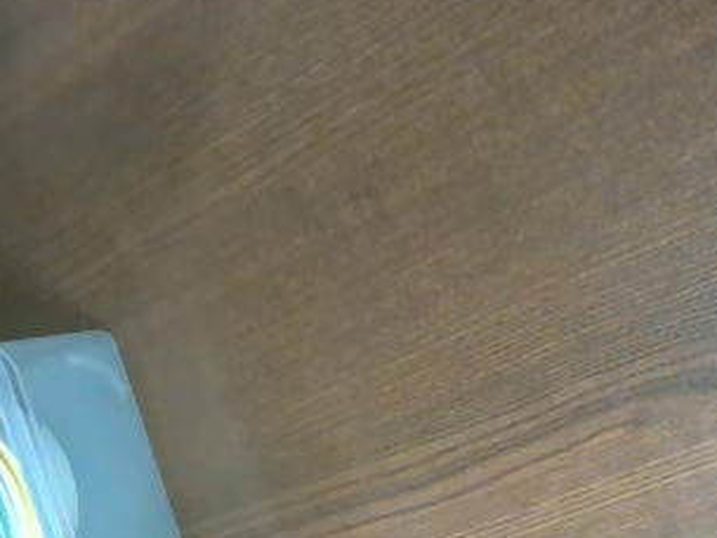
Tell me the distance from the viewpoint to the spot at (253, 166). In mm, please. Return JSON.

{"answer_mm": 373}

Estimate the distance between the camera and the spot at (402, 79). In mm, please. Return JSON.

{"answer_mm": 347}

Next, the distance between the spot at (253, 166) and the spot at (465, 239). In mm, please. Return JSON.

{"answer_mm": 109}

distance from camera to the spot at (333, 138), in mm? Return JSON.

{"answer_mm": 359}

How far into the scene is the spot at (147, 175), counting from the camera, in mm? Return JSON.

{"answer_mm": 392}

